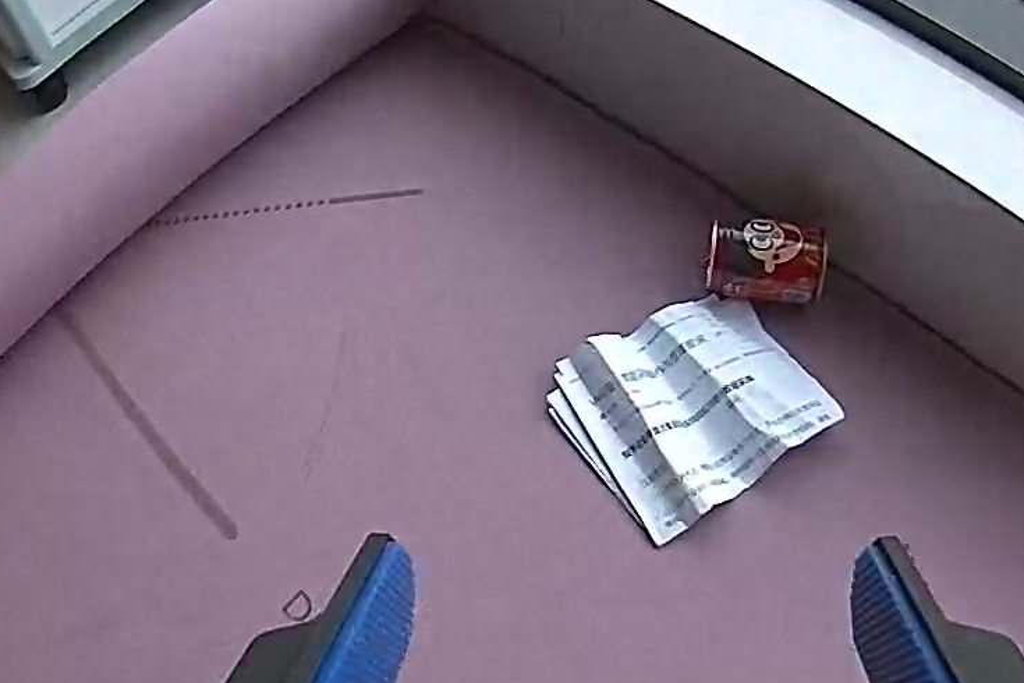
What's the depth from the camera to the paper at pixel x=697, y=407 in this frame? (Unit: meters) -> about 0.640 meters
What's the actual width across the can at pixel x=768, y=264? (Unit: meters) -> about 0.095 meters
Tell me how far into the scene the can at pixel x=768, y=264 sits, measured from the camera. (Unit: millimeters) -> about 653 millimeters
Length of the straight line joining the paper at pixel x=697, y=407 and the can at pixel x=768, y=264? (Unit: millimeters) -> about 123 millimeters
